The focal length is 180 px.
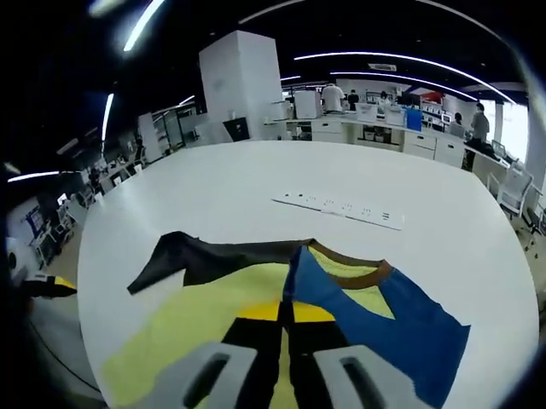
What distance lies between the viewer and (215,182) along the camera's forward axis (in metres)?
0.591

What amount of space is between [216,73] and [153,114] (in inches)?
160.85

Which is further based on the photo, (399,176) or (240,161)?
(240,161)

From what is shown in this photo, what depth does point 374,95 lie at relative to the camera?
14.190 feet

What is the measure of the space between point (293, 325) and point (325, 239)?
0.237 m

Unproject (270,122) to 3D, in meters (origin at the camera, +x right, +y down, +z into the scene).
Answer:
(-0.170, -1.428, 2.412)

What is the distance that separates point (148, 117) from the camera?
4139 mm

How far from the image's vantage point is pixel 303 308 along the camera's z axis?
0.304 feet

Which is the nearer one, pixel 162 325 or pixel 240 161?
pixel 162 325

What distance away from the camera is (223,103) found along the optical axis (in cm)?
245.0

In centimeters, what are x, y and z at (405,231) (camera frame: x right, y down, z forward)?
(23.5, 2.6, 28.3)

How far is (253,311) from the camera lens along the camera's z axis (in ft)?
0.291

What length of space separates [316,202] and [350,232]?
4.71 inches

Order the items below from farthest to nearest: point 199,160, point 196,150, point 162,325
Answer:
point 196,150, point 199,160, point 162,325

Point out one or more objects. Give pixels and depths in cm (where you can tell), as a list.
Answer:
- yellow shirt [205,328]: 18.4 cm
- white power strip [341,209]: 36.7 cm
- table [213,184]: 58.2 cm
- blue sleeve [375,320]: 16.4 cm
- dark sleeve [209,255]: 28.2 cm
- brown collar band [354,282]

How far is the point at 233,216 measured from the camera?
398 mm

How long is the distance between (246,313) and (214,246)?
0.240m

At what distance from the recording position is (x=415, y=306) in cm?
16.3
